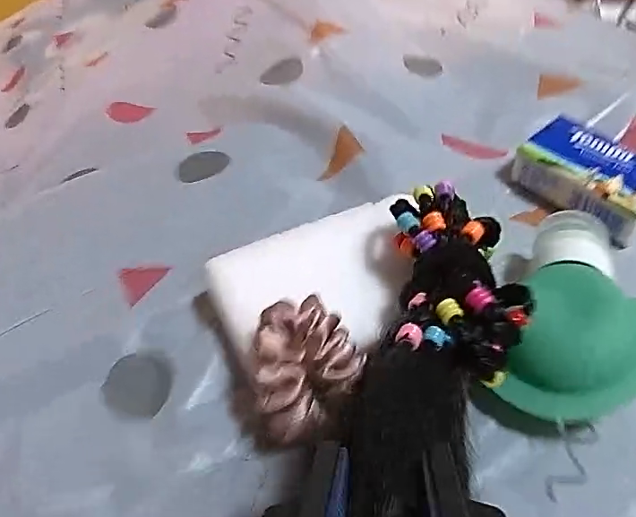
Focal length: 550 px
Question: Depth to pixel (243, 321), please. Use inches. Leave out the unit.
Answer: 7.7

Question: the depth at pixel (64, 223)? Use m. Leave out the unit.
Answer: 0.280

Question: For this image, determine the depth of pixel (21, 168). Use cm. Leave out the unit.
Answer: 38.9

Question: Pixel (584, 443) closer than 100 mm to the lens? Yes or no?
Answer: No.

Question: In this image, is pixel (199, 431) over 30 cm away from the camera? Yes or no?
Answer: No.

